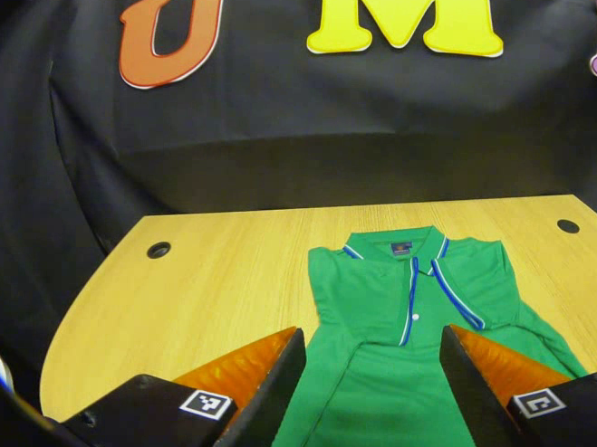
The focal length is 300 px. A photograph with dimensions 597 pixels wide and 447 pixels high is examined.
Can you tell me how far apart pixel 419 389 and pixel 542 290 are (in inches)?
9.44

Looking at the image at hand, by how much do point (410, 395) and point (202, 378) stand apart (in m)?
0.22

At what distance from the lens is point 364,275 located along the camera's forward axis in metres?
0.40

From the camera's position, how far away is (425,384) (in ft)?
0.72

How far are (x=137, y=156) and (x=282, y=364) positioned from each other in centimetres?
62.8

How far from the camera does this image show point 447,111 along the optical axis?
1.334 feet

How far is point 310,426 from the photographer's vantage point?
0.21m

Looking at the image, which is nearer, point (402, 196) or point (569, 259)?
point (569, 259)

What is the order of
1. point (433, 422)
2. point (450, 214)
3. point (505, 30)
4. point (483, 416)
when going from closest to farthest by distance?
point (483, 416)
point (433, 422)
point (505, 30)
point (450, 214)

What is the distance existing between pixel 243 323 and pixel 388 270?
8.66 inches

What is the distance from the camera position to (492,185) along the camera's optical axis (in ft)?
1.59

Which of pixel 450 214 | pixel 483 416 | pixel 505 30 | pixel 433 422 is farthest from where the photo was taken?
pixel 450 214

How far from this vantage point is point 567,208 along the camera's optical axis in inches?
16.58

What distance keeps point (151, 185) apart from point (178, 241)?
17.5cm

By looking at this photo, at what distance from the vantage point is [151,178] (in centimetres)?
60.0

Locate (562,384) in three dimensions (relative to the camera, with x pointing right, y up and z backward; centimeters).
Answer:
(7.7, -6.2, -4.8)

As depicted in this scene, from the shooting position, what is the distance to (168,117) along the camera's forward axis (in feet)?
1.66

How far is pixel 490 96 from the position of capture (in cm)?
36.9

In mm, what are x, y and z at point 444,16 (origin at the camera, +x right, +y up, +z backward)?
(199, 380, -303)

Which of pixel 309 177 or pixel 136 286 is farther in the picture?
pixel 309 177

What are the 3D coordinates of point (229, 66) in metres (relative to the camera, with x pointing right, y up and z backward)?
(-0.143, 0.307, -0.437)

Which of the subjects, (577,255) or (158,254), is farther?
(158,254)

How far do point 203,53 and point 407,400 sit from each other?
0.65 m
